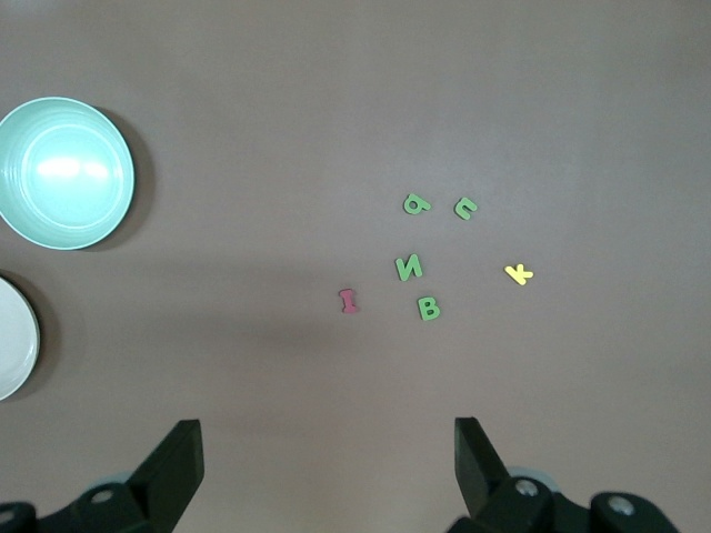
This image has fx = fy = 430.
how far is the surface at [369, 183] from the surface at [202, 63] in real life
27.2 centimetres or so.
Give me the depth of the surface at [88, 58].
Roughly 57.0 centimetres from the viewpoint.
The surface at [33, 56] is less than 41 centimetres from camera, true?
No.
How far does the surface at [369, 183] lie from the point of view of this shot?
Roughly 57.6 centimetres from the viewpoint.
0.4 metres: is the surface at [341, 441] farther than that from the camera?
Yes.
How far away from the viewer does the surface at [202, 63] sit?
I'd say 56.6 centimetres.
